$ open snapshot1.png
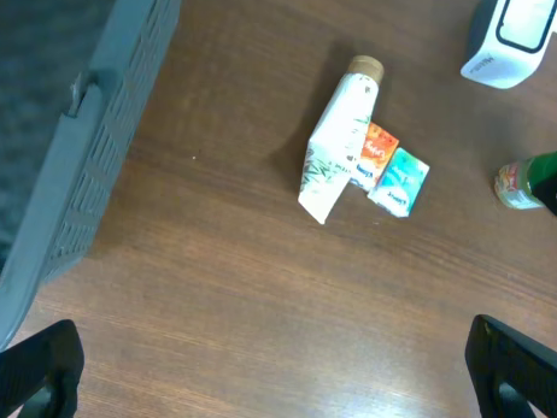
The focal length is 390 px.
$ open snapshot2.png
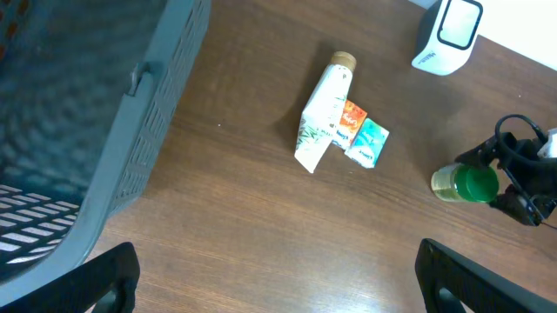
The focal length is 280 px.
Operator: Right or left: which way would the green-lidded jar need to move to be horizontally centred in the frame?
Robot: Left.
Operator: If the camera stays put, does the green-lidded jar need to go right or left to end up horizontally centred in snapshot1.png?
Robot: Left.
